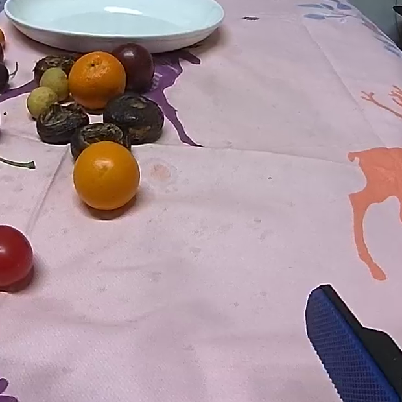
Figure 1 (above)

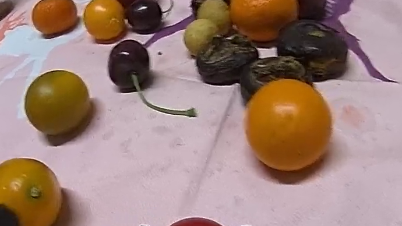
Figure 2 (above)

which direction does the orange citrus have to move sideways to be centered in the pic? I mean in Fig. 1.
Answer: right
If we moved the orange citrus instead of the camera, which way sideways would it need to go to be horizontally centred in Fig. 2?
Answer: left
